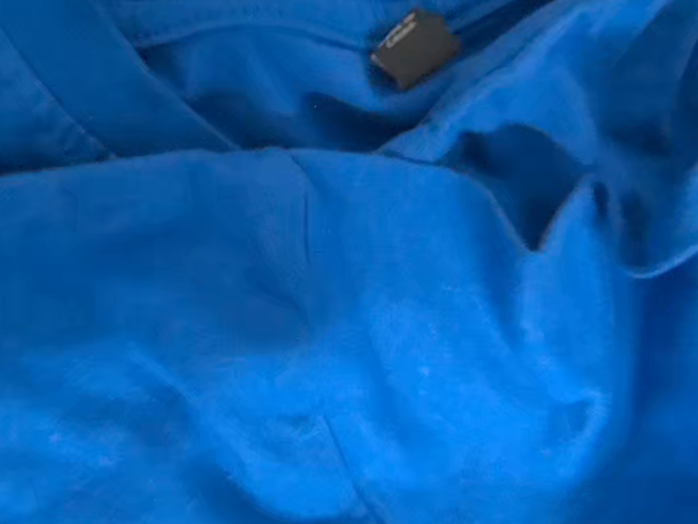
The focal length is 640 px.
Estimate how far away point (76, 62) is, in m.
0.115
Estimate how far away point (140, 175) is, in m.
0.116
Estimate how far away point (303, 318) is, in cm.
12.8
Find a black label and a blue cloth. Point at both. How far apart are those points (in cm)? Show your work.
Black label: pixel (417, 48), depth ≈ 13.7 cm
Blue cloth: pixel (195, 294), depth ≈ 12.2 cm
Gap in the image plane ≈ 6.5 cm
Depth gap = 13.7 − 12.2 = 1.5 cm
Distance = √(gap in the image plane² + depth gap²) = √(6.5² + 1.5²) = 6.7 cm
